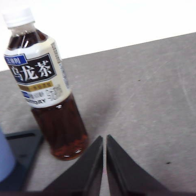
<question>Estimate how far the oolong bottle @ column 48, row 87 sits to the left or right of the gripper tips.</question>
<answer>Left 7.0 cm.</answer>
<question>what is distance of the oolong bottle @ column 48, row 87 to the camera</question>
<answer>23.0 cm.</answer>
